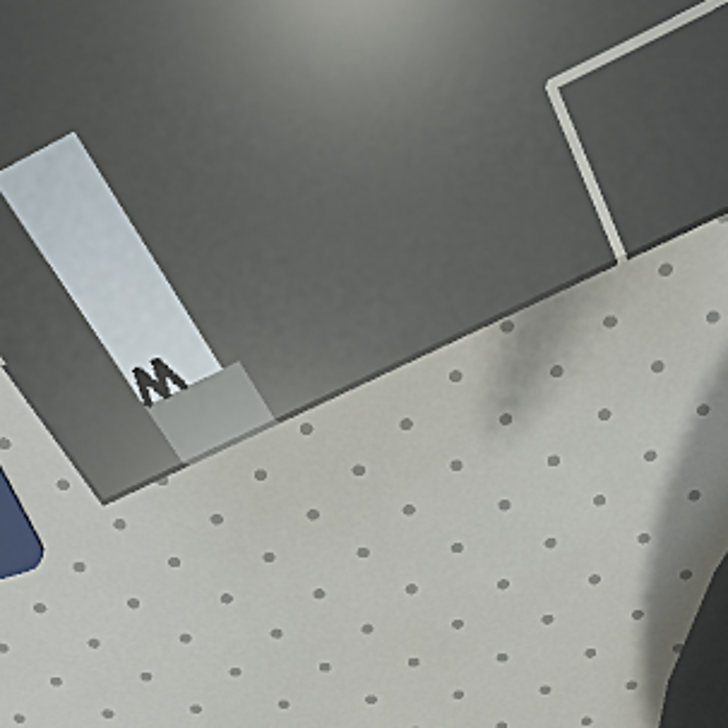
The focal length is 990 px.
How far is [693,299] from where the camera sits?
0.393 feet

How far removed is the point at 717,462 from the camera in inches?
5.07

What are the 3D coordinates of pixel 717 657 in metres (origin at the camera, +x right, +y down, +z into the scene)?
(0.043, 0.036, 0.119)

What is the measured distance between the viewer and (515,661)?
0.464 feet

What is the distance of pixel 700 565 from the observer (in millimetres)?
135

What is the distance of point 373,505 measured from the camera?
131mm

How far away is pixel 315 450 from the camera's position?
0.127 meters

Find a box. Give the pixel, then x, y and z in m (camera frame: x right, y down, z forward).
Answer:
[373, 44], at (0.001, -0.019, 0.060)

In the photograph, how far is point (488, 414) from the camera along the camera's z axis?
12.6cm

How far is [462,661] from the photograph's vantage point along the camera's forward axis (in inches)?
5.56
